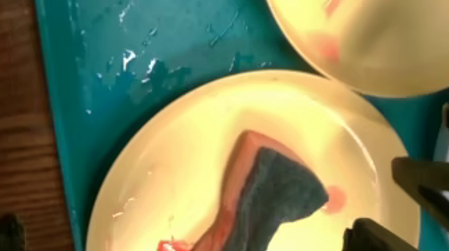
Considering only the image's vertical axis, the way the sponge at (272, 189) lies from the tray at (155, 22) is down.
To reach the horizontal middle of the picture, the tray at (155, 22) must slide right.
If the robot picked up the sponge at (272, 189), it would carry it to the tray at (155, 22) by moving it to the left in the frame.
